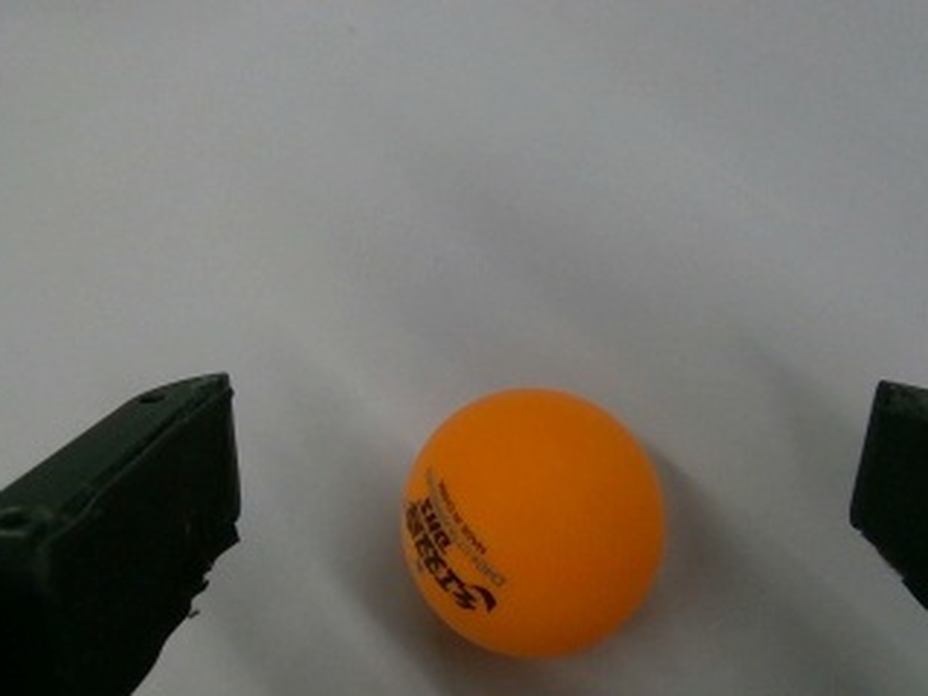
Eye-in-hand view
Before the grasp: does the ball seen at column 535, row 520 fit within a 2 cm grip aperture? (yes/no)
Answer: No.
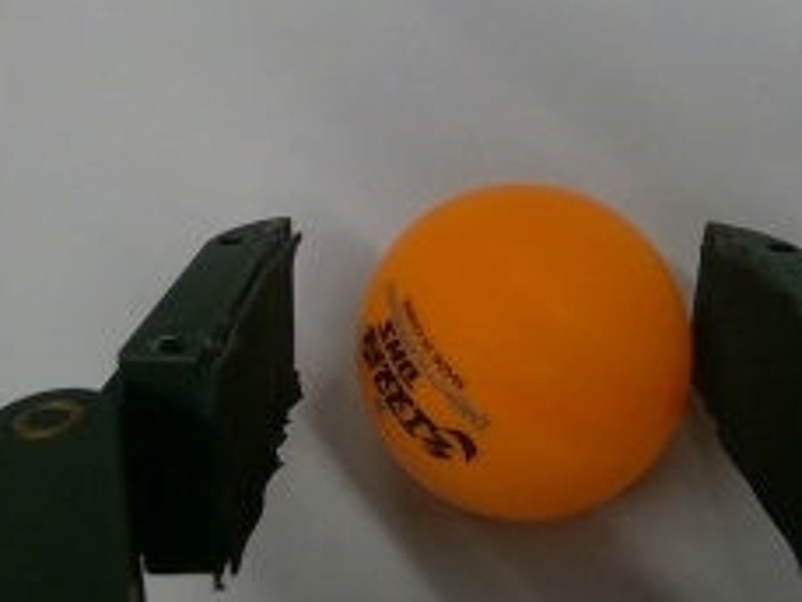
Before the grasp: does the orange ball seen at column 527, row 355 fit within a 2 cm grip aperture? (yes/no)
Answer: No.
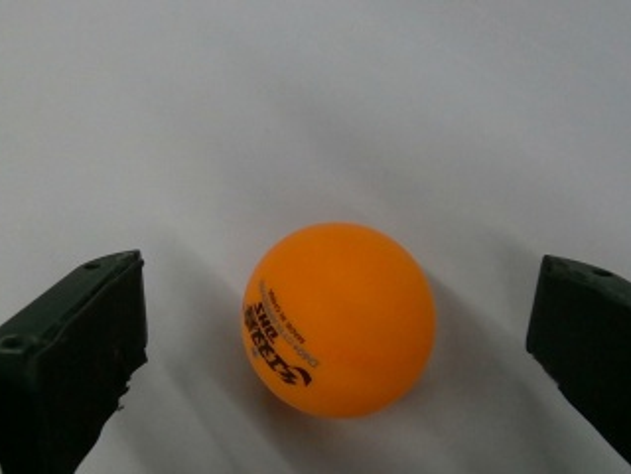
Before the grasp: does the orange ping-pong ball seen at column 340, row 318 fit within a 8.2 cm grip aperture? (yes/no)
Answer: Yes.
